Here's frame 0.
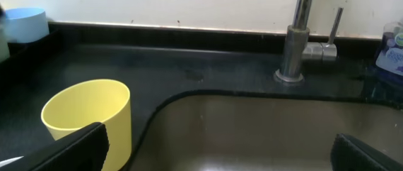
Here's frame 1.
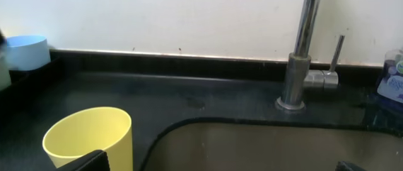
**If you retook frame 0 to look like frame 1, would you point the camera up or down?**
up

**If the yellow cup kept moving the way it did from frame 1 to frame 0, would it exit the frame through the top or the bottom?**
the top

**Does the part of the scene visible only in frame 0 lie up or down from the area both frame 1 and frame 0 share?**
down

